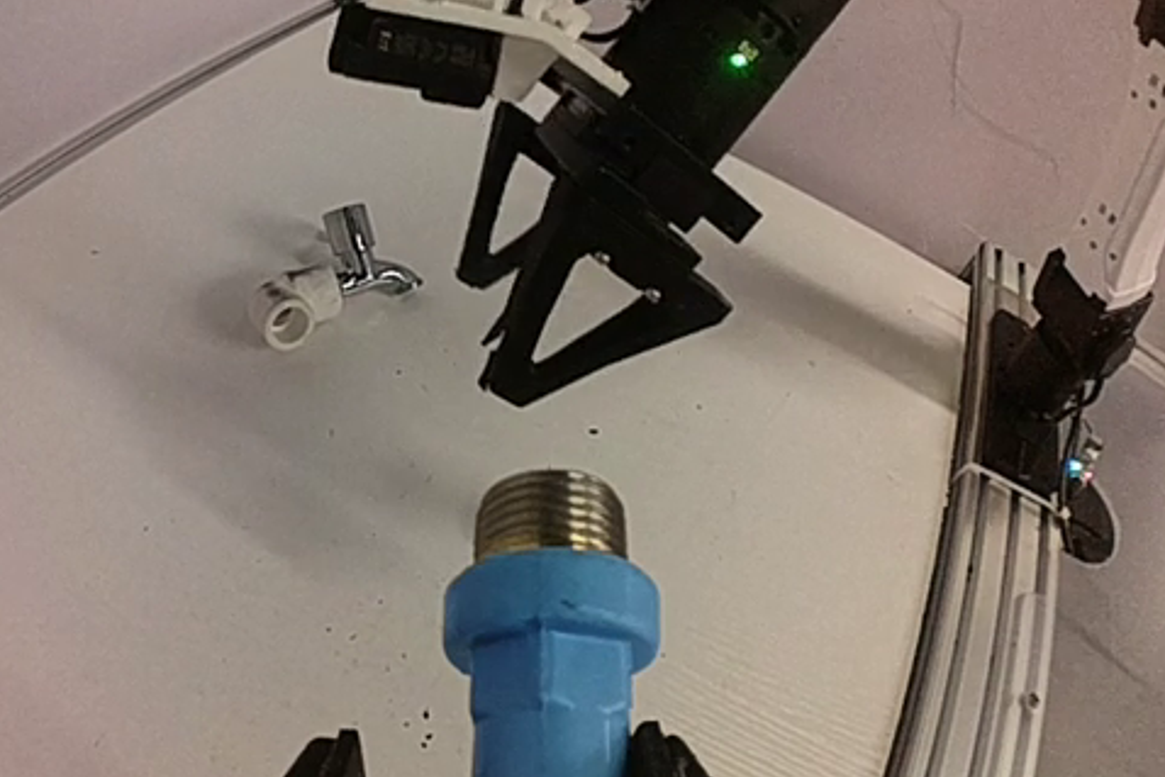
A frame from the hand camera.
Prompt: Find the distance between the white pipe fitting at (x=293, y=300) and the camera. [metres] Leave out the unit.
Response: 0.483

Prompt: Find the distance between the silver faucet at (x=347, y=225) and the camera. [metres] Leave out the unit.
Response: 0.524

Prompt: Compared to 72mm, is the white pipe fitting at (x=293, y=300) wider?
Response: no

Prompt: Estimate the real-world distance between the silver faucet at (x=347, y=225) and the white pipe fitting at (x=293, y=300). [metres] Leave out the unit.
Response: 0.069

